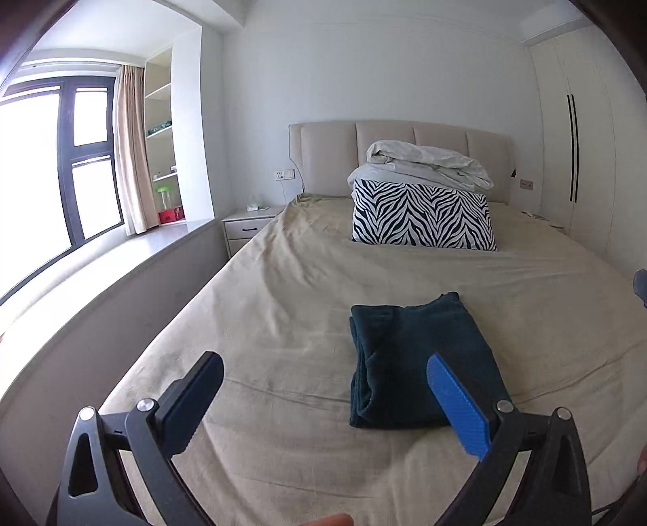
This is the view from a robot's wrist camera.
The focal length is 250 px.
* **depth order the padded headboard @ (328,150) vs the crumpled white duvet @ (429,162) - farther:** the padded headboard
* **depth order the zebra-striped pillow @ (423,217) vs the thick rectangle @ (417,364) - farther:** the zebra-striped pillow
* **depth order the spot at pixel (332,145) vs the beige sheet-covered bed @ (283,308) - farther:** the spot at pixel (332,145)
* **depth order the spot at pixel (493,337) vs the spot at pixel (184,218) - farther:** the spot at pixel (184,218)
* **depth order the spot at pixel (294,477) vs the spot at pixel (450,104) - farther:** the spot at pixel (450,104)
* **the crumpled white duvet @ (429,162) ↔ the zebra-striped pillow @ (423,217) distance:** 303 mm
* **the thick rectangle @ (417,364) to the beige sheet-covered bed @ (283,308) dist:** 309 mm
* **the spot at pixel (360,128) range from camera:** 1607 mm
